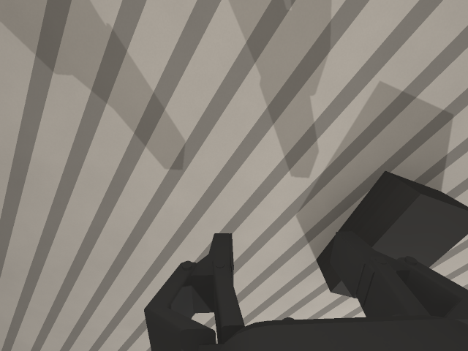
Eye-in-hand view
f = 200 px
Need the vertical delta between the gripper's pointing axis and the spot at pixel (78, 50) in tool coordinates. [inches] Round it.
up 4 inches

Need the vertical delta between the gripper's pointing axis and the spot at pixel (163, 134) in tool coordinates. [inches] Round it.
up 3 inches

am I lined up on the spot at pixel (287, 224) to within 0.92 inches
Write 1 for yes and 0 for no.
1

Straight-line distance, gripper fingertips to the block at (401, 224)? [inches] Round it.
3 inches

